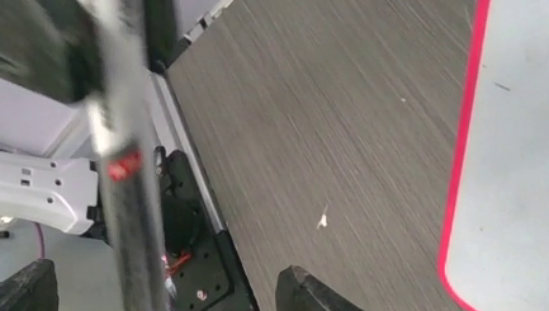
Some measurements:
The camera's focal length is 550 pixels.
further back: pixel <420, 306> or pixel <514, 188> ... pixel <420, 306>
pixel <438, 93> camera range (cm) ... 49.8
pixel <9, 64> vs pixel <242, 55> nearer camera ... pixel <9, 64>
estimated depth of pixel <60, 210> (cm) ... 46.4
estimated depth of pixel <121, 152> (cm) ... 9.1
Euclidean pixel <9, 64>–pixel <60, 210> (cm) ... 40.3
